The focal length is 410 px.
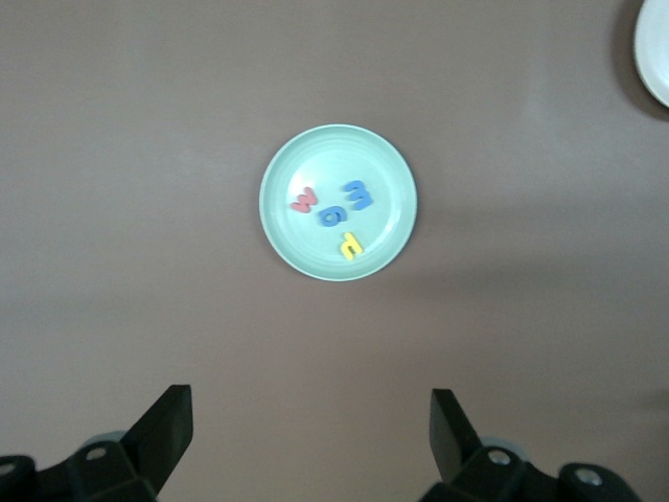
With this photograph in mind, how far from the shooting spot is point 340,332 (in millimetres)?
572

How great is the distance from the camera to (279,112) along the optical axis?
52.6 centimetres

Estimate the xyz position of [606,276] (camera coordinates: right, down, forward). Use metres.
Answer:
(0.374, 0.029, 0.558)

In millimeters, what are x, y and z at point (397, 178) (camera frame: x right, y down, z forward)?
(77, -100, 524)

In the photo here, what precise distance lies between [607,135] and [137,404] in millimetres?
754

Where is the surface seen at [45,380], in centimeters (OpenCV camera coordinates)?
(-42.5, 18.1, 58.4)

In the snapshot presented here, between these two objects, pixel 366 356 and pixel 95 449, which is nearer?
pixel 95 449

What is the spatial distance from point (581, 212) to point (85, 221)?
67.5 cm

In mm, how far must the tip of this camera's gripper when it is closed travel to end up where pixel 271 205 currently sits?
394

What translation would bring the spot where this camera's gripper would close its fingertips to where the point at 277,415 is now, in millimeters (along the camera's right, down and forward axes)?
(-78, 172, 427)

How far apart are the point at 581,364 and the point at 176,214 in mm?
609

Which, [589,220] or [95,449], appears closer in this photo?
[95,449]

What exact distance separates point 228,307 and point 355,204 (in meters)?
0.228

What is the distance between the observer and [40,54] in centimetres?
51.6

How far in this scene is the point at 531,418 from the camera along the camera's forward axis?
59.1 cm

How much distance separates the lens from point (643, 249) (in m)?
0.552

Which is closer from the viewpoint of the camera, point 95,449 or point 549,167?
point 95,449

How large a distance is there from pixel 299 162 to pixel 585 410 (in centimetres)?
54.4

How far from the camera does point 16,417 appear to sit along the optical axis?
0.593m

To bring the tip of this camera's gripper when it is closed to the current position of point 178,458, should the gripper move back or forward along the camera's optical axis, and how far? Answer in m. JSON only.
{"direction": "back", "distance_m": 0.026}

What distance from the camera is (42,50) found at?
1.692ft

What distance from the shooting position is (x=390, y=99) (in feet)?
1.718

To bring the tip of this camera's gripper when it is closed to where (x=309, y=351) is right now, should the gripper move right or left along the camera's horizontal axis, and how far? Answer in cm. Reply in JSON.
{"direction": "left", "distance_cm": 2.9}

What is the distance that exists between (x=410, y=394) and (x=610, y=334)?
0.298 m

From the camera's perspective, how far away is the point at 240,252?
1.819 feet
